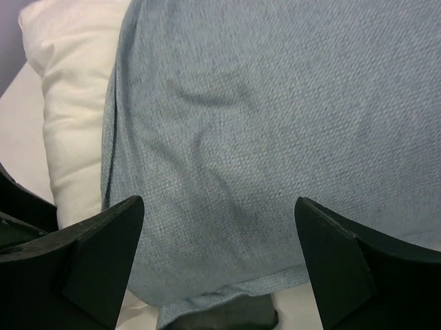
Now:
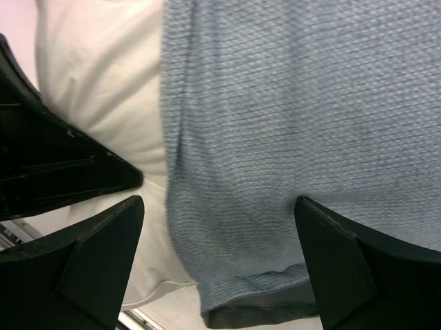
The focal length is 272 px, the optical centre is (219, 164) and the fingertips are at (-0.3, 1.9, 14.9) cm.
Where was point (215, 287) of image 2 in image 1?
[166, 308]
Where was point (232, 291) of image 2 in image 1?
[177, 310]
